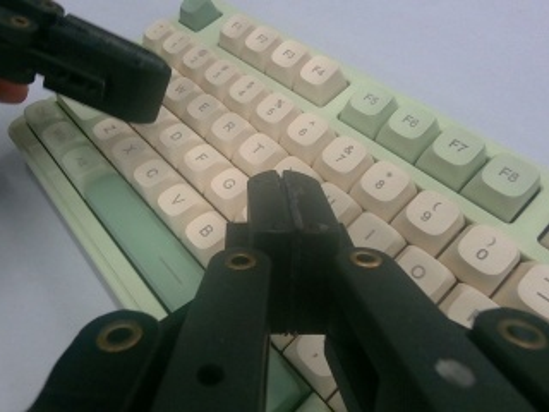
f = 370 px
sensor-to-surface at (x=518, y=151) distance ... 17.9 cm
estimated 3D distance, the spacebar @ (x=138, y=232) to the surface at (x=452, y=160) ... 11.5 cm
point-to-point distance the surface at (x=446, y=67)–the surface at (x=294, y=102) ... 10.5 cm
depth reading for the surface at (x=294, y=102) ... 16.7 cm
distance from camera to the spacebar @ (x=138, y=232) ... 13.7 cm
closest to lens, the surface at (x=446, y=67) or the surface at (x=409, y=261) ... the surface at (x=409, y=261)
